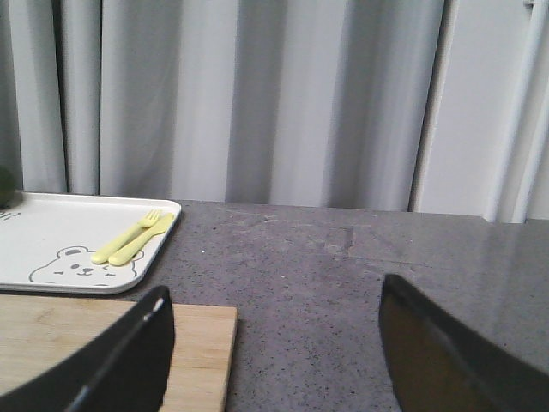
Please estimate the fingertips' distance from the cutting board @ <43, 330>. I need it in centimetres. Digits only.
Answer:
33.3
